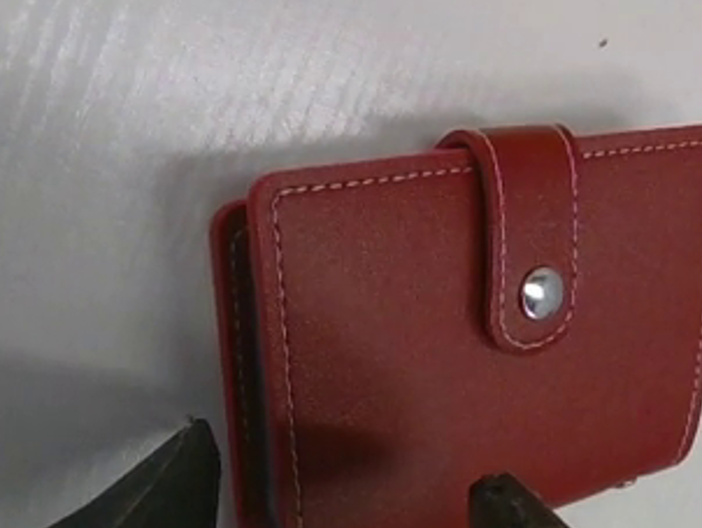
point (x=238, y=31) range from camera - 15.2 cm.
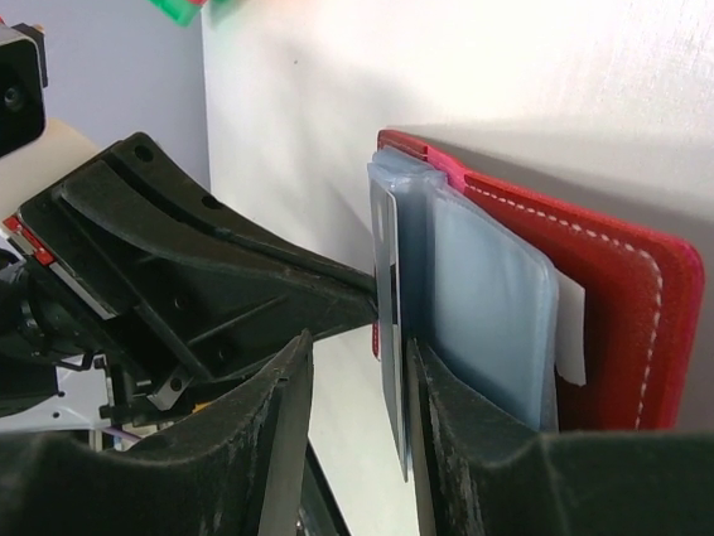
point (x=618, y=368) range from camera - 8.8 cm.
